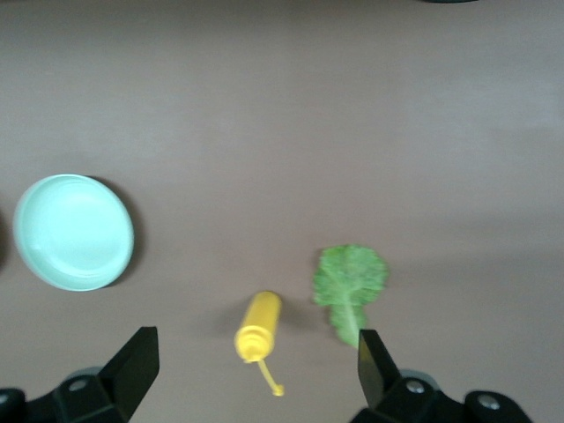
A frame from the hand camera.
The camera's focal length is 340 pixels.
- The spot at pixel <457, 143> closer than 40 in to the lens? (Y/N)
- Y.
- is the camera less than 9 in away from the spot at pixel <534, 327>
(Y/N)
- N.
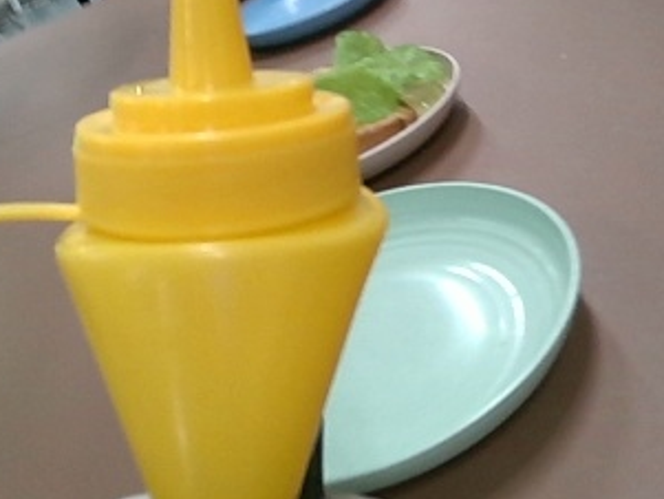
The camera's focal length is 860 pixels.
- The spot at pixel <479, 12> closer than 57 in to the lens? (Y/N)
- Y.
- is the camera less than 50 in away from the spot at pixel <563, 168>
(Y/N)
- Y.
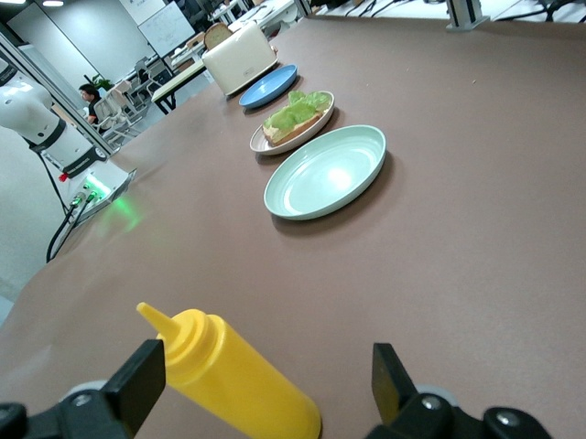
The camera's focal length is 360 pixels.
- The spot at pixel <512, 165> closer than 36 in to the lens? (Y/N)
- Y.
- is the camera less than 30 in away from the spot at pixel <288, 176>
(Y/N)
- Y.
